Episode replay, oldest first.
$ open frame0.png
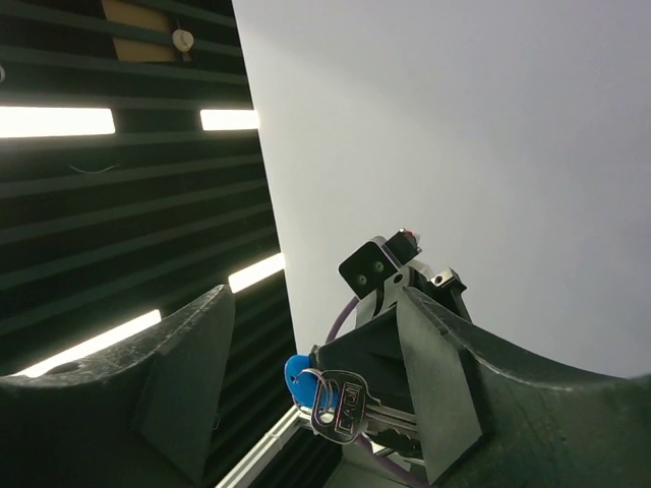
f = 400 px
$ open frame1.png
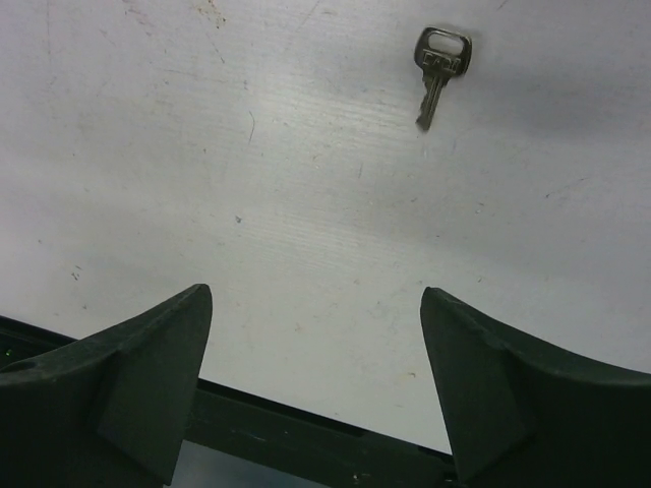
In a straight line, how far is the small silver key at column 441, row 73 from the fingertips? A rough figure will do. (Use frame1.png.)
122 millimetres
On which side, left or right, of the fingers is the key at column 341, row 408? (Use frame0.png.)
Right
